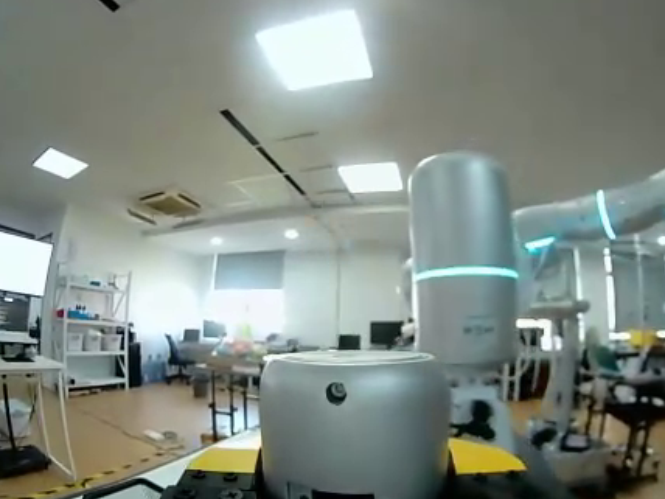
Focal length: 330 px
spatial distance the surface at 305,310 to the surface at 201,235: 2.11 m.
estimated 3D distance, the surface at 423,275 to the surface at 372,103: 2.34 m.
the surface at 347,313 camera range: 5.18 m.
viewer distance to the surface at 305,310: 5.32 m.
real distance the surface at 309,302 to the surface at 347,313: 0.64 m.
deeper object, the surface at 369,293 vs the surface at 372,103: The surface at 369,293.
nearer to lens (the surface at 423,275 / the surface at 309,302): The surface at 423,275.
